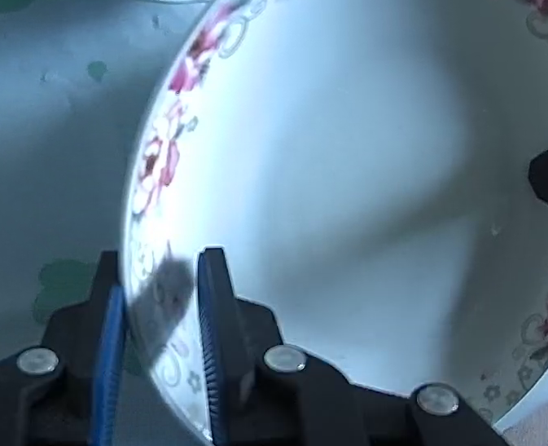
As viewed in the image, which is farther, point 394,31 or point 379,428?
point 394,31

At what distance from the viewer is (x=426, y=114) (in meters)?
0.15

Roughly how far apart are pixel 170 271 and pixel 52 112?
0.303 ft

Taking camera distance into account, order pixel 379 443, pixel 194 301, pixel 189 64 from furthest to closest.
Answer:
1. pixel 194 301
2. pixel 189 64
3. pixel 379 443

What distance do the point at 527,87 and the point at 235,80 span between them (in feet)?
0.35

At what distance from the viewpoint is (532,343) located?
16.3 cm

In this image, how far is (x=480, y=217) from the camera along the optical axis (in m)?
0.17

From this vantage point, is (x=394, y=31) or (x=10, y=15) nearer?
(x=394, y=31)

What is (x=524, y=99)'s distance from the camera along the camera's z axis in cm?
15.6

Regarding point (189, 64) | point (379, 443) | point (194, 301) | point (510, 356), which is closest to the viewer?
point (379, 443)

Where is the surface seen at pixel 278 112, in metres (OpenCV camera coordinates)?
(0.001, -0.029, 0.133)

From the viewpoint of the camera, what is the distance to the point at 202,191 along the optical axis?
12.6 centimetres

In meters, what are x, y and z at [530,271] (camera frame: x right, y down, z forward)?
(0.096, 0.021, 0.169)

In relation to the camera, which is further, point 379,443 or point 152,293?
point 152,293

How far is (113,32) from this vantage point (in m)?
0.18

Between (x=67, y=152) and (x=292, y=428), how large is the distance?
140 mm

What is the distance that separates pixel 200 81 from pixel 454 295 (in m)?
0.11

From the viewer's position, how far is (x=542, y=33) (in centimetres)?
14.2

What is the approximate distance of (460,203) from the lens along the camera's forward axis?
161mm

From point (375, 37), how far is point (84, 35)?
11.4cm

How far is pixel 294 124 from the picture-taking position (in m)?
0.14

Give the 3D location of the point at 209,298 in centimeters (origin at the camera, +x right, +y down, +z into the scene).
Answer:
(-1.3, 1.5, 10.1)

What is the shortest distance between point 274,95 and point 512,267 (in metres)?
0.11
